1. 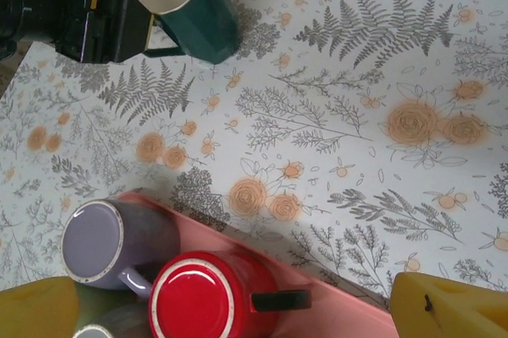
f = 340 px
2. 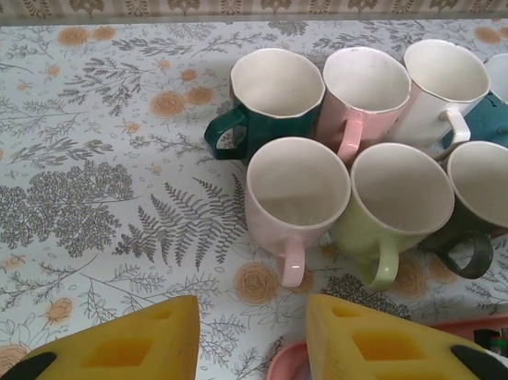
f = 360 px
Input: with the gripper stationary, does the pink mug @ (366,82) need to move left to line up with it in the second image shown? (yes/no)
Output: Yes
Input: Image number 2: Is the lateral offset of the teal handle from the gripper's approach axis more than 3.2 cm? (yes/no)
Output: No
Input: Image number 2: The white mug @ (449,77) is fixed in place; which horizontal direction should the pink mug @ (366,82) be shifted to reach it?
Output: Right
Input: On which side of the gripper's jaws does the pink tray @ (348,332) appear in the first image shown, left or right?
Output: Right
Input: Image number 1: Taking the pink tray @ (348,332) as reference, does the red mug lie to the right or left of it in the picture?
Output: Left
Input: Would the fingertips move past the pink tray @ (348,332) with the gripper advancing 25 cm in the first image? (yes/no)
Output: Yes
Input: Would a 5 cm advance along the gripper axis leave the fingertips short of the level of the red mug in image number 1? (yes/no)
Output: Yes
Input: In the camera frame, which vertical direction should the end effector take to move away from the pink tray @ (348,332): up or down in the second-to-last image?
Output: Up
